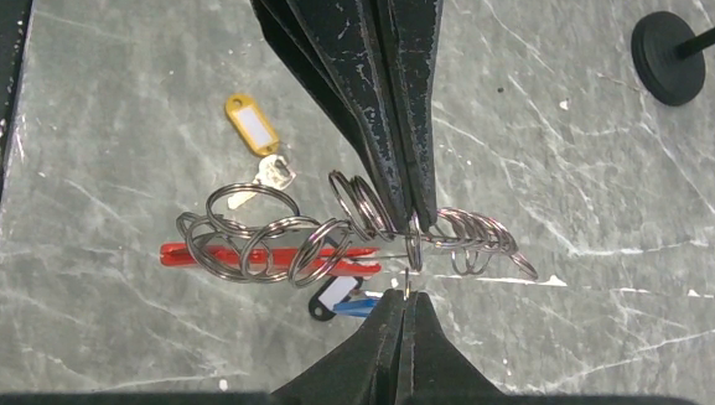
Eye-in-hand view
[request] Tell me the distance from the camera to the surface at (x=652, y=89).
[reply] 57.0 cm.
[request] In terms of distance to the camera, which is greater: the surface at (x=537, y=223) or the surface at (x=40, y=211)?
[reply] The surface at (x=537, y=223).
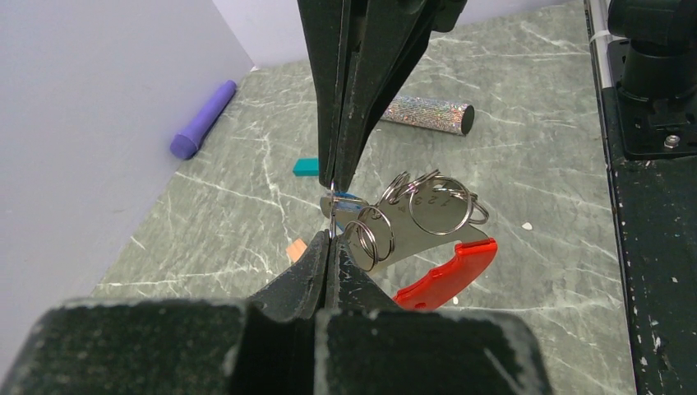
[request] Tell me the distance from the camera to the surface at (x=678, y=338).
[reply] 26.1 cm.
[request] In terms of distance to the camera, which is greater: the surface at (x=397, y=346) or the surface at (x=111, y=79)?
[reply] The surface at (x=111, y=79).
